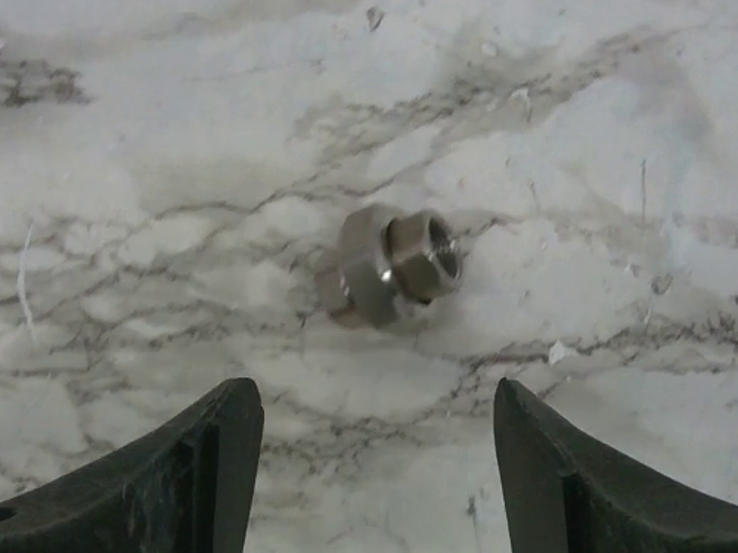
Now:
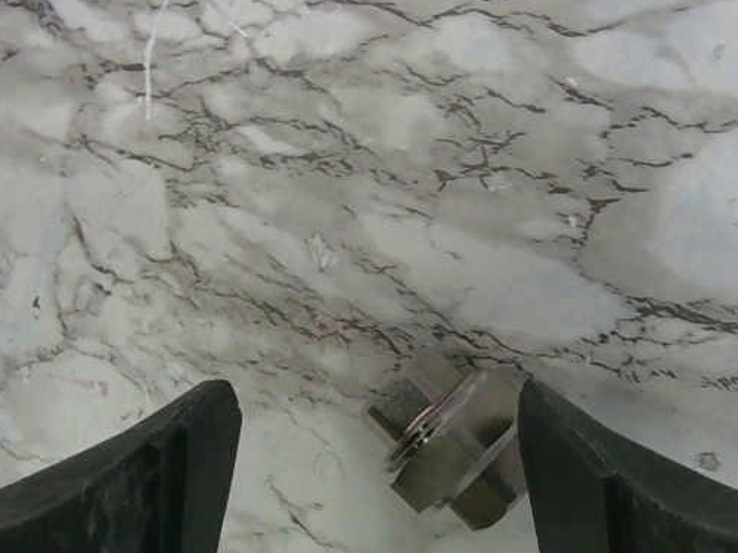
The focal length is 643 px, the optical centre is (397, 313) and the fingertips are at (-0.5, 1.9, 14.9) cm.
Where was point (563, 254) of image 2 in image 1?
[406, 345]
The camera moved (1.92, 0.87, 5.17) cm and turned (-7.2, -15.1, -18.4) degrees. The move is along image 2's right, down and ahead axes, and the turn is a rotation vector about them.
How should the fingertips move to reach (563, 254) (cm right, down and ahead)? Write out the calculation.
In image 1: (406, 345)
Lens distortion: small
Corrected for the turn = (406, 345) rotated by (7.2, 15.1, 18.4) degrees = (580, 294)
Parallax in y = 294 − 254 = 40 px
Pixels from centre = 294 − 313 = -19 px
Depth = (focal length × move down − pixels from centre × move ahead) ÷ parallax = (643 × 0.87 − (-19) × 5.17) ÷ 40 = (559.41 − (-98.23)) ÷ 40 = 657.64 ÷ 40 = 16.4 cm
Right of the camera = (x − centre x) × depth ÷ focal length = (563 − 397) × 16.4 ÷ 643 = 4.2 cm
Down from the camera = (y − centre y) × depth ÷ focal length = (254 − 313) × 16.4 ÷ 643 = -1.5 cm
Offset = (right, down, depth) − fingertips = (4.2, -1.5, 16.4) − (-0.5, 1.9, 14.9) = (4.7, -3.4, 1.5) cm
Between the fingers? no
